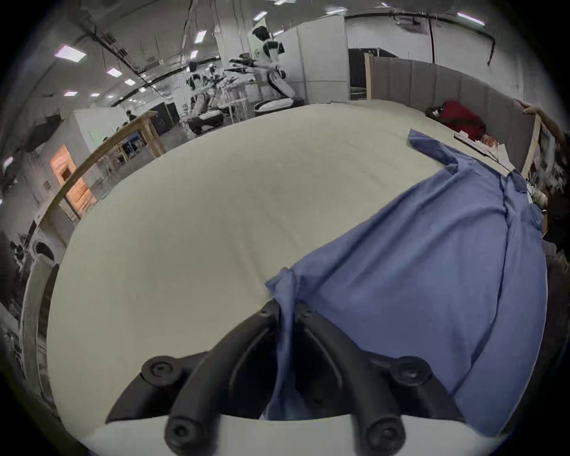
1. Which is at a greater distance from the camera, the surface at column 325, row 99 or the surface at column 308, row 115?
surface at column 325, row 99
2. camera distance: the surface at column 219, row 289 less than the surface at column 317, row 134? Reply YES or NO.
YES
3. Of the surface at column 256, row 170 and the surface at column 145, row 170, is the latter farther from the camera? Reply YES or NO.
YES
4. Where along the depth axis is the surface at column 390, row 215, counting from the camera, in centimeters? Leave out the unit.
15.4
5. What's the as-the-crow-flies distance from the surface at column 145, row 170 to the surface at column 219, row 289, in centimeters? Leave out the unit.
69.4
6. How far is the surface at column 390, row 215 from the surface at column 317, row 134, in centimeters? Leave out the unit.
31.5
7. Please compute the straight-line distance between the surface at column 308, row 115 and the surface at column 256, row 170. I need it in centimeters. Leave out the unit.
46.8
